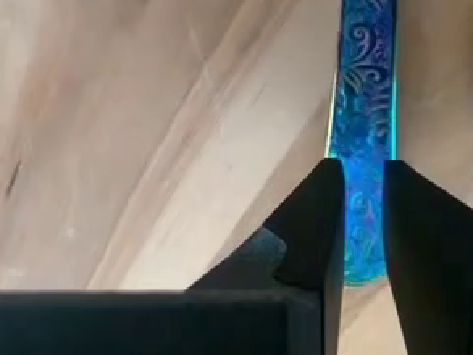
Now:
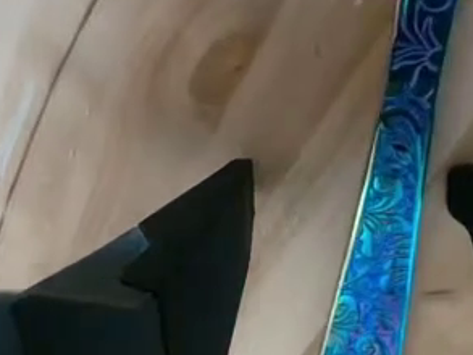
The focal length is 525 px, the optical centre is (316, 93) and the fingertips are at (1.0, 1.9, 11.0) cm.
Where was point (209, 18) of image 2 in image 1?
out of view
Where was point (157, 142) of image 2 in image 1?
[91, 13]
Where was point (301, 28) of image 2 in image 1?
out of view
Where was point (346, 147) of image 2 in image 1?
[272, 20]
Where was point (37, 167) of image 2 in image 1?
out of view
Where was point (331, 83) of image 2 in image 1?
out of view
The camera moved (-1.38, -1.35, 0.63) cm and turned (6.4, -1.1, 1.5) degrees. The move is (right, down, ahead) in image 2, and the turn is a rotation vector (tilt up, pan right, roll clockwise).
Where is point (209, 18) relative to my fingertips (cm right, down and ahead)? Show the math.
Match in image 1: out of view, so can't triangulate
Estimated depth ≈ 10.0 cm
Right of the camera = (x - centre x) * depth / focal length = (209 - 316) * 10.0 / 525 = -2.0 cm
Down from the camera = (y - centre y) * depth / focal length = (18 - 93) * 10.0 / 525 = -1.4 cm
From the fingertips = (right, down, depth) - fingertips = (-2.0, -1.4, 10.0) - (1.0, 1.9, 11.0) = (-3.0, -3.3, -1.0) cm
Between the fingers? no
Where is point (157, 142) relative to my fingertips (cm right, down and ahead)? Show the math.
Match in image 1: (91, 13)
Lens distortion: small
Corrected for the turn = (91, 13) rotated by (-6.4, 1.1, -1.5) degrees = (104, 78)
Disparity in y = 78 - 142 = -64 px
Pixels from centre = 78 - 93 = -15 px
Depth = (focal length * move down - pixels from centre * move ahead) / disparity = (525 * (-1.35) - (-15) * 0.63) / (-64) = (-708.75 - (-9.45)) / (-64) = -699.3 / (-64) = 10.9 cm
Right of the camera = (x - centre x) * depth / focal length = (157 - 316) * 10.9 / 525 = -3.3 cm
Down from the camera = (y - centre y) * depth / focal length = (142 - 93) * 10.9 / 525 = 1.0 cm
From the fingertips = (right, down, depth) - fingertips = (-3.3, 1.0, 10.9) - (1.0, 1.9, 11.0) = (-4.3, -0.9, -0.1) cm
Between the fingers? maybe
